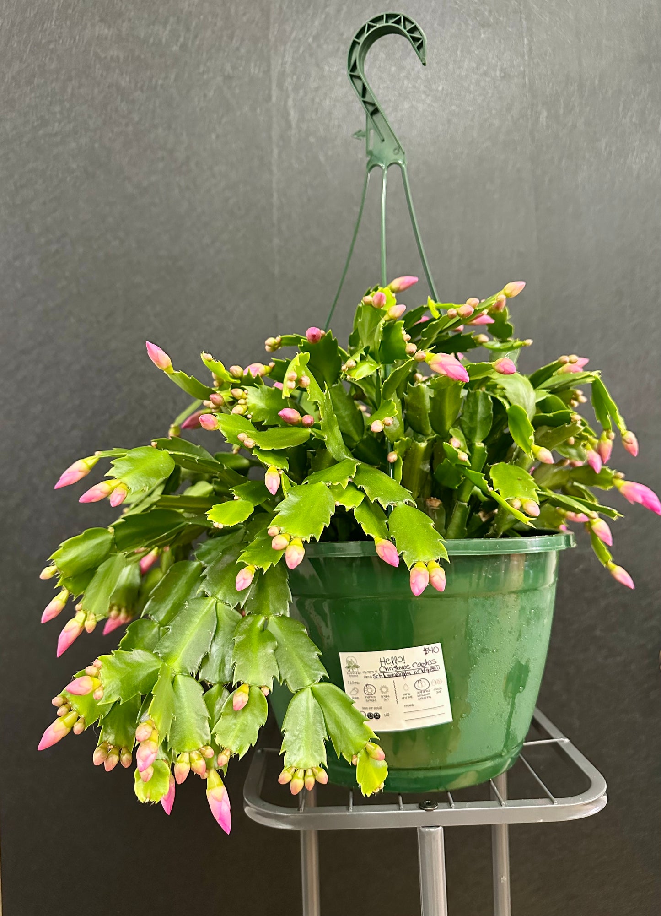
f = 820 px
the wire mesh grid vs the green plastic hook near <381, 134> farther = green plastic hook
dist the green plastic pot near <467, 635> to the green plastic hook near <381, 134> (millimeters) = 446
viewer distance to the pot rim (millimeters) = 579
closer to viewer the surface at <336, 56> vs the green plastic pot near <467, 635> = green plastic pot near <467, 635>
